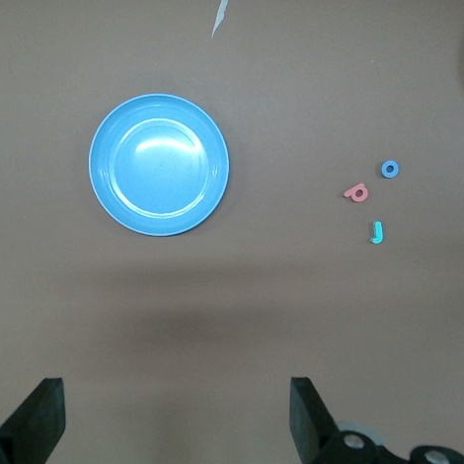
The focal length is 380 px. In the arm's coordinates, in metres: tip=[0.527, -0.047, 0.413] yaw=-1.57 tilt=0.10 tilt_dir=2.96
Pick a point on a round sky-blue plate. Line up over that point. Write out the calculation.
Round sky-blue plate: at (159, 164)
Where the gripper would land: (200, 230)
Error right in the image ≈ -0.058 m
Error up in the image ≈ 0.099 m
Image right, in the arm's axes = (cos(yaw), sin(yaw)) = (cos(-1.57), sin(-1.57)) = (0.001, -1.000)
Image up, in the arm's axes = (-sin(yaw), cos(yaw)) = (1.000, 0.001)
Move = error right × image right + error up × image up = -0.058 × (0.001, -1.000) + 0.099 × (1.000, 0.001) = (0.099, 0.058) m
New position = tip + move = (0.527, -0.047) + (0.099, 0.058) = (0.626, 0.011) m
Length of the move = √(0.099² + 0.058²) = 0.115 m
Lined up already (within 0.02 m)? 0.115 ≥ 0.02, so no
